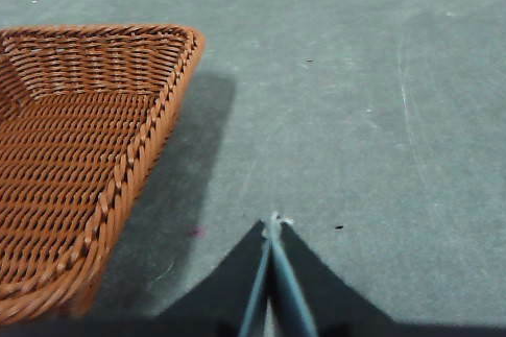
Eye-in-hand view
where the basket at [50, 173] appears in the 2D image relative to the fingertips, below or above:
above
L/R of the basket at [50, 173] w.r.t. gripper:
left
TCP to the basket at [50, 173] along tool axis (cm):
18
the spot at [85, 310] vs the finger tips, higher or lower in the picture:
lower
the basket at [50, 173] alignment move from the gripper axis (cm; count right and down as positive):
(-15, 7)
